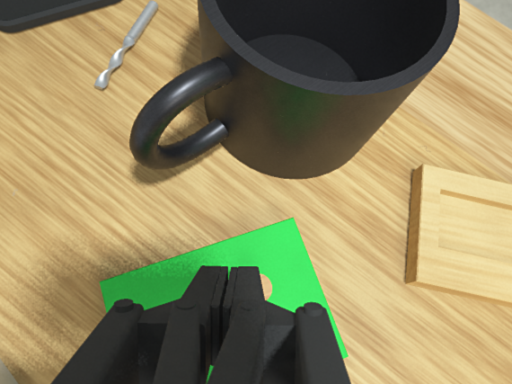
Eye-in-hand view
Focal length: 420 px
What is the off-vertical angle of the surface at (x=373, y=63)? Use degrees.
2

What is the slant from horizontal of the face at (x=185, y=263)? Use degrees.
0

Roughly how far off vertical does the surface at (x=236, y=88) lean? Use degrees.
2

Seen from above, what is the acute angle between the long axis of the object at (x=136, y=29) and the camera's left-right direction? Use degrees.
68

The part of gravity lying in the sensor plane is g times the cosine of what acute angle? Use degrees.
70

